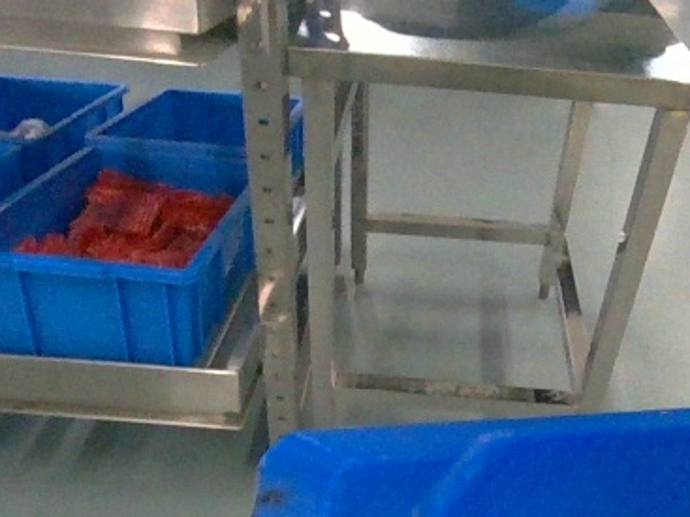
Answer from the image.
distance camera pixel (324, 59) Roughly 973 mm from the viewpoint.
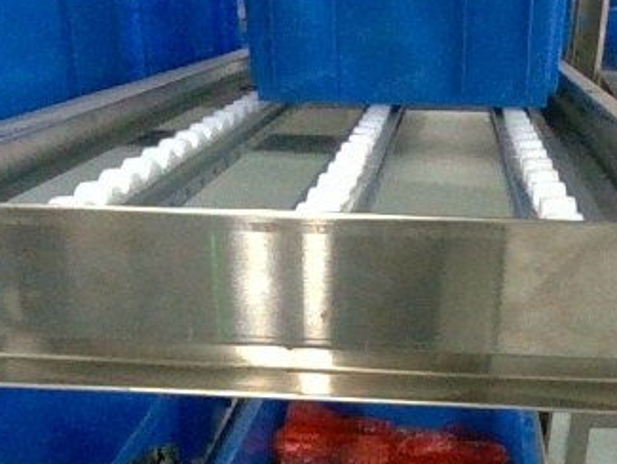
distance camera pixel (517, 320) Roughly 342 mm from the viewpoint.
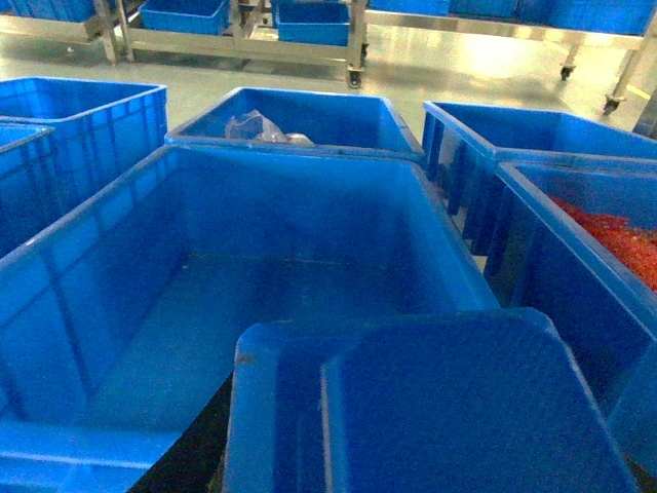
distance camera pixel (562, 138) Roughly 937 mm from the viewpoint.
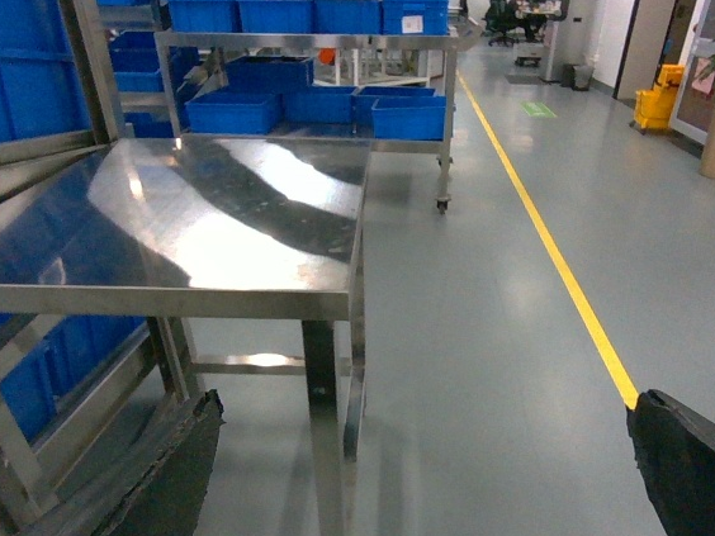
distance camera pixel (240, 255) Roughly 624 mm from the viewpoint.
